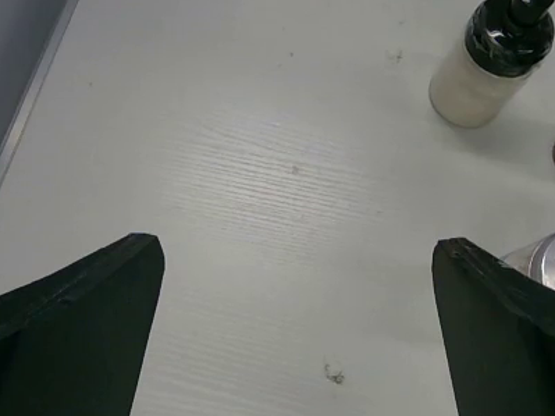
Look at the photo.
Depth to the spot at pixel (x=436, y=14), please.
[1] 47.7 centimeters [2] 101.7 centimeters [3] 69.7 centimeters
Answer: 1
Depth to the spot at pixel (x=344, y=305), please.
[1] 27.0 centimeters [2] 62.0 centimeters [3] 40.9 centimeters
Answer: 3
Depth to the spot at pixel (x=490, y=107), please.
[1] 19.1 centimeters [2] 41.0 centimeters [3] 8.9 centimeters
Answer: 2
